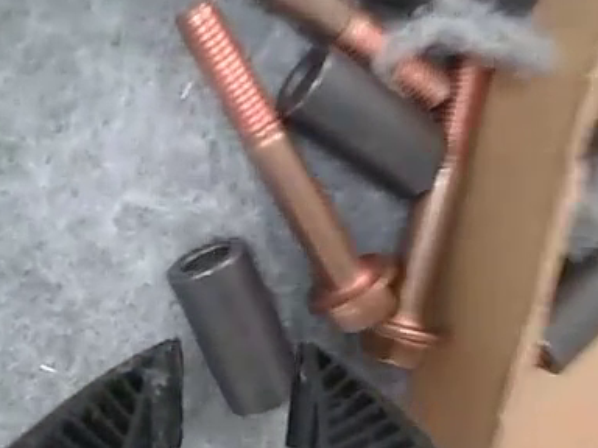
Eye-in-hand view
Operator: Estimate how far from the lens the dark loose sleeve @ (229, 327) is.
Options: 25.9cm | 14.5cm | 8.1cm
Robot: 14.5cm
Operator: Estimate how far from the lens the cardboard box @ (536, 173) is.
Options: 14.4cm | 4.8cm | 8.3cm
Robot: 14.4cm
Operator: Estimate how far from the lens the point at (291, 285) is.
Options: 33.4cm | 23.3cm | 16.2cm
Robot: 16.2cm
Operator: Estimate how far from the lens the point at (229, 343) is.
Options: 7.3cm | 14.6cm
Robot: 14.6cm
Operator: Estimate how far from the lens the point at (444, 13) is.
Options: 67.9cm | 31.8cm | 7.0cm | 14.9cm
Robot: 14.9cm
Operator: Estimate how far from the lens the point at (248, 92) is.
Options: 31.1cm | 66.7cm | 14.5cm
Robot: 14.5cm
